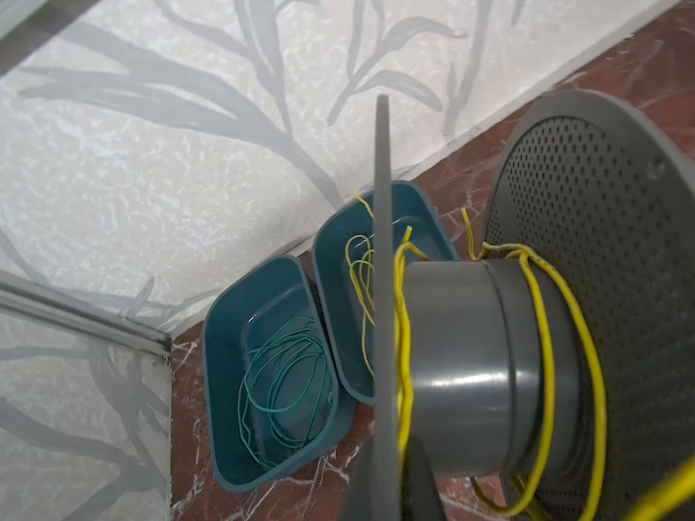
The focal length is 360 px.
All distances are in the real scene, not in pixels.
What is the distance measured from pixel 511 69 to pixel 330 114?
0.916 feet

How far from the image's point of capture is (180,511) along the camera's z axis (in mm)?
490

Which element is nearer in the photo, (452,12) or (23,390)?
(452,12)

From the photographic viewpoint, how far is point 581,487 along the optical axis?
0.356 ft

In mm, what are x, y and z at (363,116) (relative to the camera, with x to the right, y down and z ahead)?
(25, -188, 500)

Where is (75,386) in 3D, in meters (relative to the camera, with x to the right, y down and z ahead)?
(-0.366, 0.161, 0.554)

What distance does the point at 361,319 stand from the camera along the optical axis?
1.531ft

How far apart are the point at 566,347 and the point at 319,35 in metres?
0.417

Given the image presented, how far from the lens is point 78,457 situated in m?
0.511

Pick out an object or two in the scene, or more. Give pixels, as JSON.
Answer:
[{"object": "dark grey plastic spool", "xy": [456, 365]}]

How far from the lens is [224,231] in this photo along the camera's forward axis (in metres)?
0.572

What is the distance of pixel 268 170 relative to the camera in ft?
1.705

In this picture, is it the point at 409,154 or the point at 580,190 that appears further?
the point at 409,154

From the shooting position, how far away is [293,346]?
51.1cm

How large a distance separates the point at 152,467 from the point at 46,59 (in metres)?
0.504

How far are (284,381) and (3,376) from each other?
1.070 ft

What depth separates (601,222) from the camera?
9.9cm

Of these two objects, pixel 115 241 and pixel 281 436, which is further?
pixel 115 241
